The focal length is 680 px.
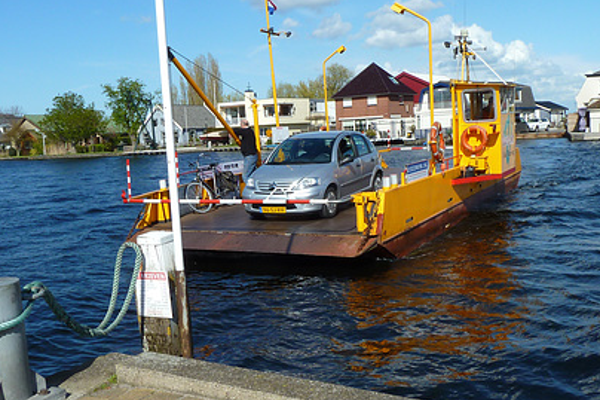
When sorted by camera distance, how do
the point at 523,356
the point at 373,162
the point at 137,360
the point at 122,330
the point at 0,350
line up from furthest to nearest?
1. the point at 373,162
2. the point at 122,330
3. the point at 523,356
4. the point at 137,360
5. the point at 0,350

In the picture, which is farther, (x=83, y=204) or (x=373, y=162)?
(x=83, y=204)

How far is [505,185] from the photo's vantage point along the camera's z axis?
69.8 feet

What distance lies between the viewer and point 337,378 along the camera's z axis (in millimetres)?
7474

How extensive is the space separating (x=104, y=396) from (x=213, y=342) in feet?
12.6

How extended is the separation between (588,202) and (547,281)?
10913mm

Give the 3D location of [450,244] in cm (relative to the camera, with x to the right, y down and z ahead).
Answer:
(324, 96, 1466)

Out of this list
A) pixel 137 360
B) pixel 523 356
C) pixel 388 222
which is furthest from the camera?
pixel 388 222

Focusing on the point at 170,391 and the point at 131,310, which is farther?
the point at 131,310

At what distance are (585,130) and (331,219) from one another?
195 ft

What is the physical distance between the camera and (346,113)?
78.7 meters

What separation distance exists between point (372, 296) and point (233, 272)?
312cm

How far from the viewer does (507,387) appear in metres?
7.17

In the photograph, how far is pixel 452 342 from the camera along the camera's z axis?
856 cm

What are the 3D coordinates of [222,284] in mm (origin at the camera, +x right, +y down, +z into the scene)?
(-1386, 1505, 11954)

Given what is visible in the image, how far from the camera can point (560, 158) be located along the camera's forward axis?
4103 centimetres

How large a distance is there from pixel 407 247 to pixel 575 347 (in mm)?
4982

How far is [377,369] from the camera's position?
7.72 m

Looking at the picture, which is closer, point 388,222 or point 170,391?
point 170,391

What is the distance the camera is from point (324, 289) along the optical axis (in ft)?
37.2

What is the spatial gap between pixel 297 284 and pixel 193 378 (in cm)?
668

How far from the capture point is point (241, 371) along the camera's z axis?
5.26 m

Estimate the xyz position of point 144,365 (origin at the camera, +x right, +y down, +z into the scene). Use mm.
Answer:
(-1254, 1332, 5394)
